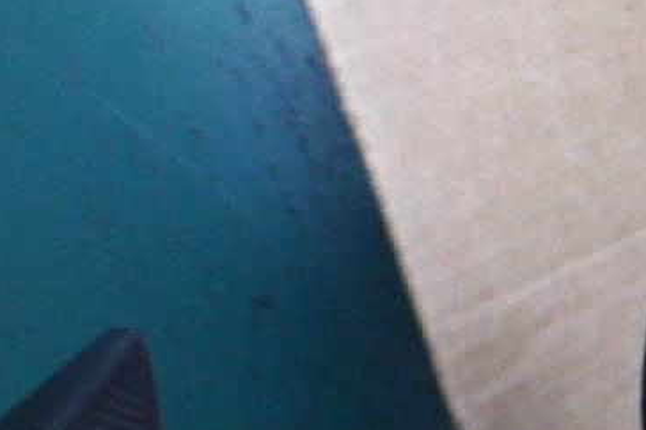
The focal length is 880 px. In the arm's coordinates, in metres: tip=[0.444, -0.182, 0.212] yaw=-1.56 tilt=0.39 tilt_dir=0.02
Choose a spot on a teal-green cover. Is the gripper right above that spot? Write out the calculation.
Teal-green cover: pixel (41, 36)
Where the gripper would land: (396, 274)
Error right in the picture: about -0.100 m
Error up in the picture: about 0.071 m
Picture right, in the arm's axes = (cos(yaw), sin(yaw)) = (cos(-1.56), sin(-1.56)) = (0.011, -1.000)
Picture up, in the arm's axes = (-sin(yaw), cos(yaw)) = (1.000, 0.011)
Move = error right * picture right + error up * picture up = -0.100 * (0.011, -1.000) + 0.071 * (1.000, 0.011) = (0.070, 0.101) m
New position = tip + move = (0.444, -0.182) + (0.070, 0.101) = (0.514, -0.081) m
Length of the move = sqrt(0.070^2 + 0.101^2) = 0.123 m
Lined up (within 0.02 m)? 0.123 >= 0.02, so no
